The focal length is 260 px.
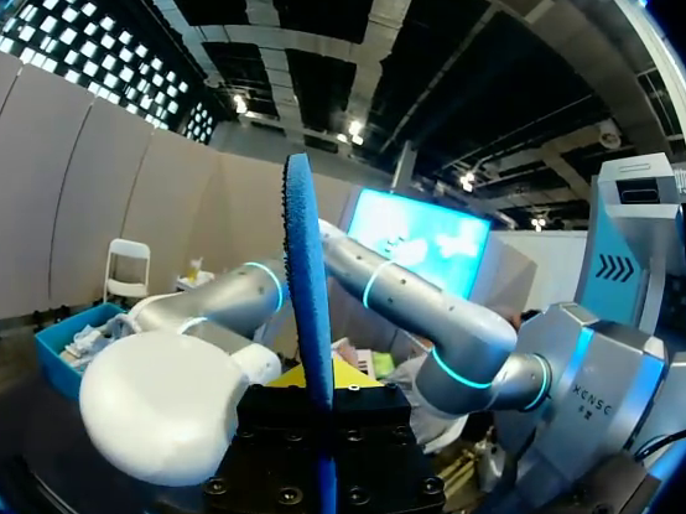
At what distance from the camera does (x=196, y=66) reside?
188.92 inches

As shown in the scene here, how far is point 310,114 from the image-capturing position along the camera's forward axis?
258.13 inches

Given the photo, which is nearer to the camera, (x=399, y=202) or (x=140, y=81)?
(x=399, y=202)

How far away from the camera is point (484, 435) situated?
1.83 m

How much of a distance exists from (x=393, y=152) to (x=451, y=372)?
25.150ft

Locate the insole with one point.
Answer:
[307, 278]

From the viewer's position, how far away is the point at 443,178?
277.05 inches

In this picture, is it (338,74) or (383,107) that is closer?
(338,74)

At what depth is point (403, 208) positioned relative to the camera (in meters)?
1.92

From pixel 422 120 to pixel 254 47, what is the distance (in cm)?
436.7

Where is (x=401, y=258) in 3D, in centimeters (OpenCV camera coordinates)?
(43.6, 0.9, 191.2)

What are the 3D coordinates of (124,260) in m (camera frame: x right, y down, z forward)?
(-2.187, 0.034, 1.960)

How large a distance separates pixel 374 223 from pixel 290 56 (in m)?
4.92

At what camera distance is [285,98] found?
6.10 m

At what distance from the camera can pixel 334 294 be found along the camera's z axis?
7.466 feet

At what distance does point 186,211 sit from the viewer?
2373 millimetres

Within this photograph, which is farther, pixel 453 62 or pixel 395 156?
pixel 395 156

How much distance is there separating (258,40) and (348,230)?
4.89m
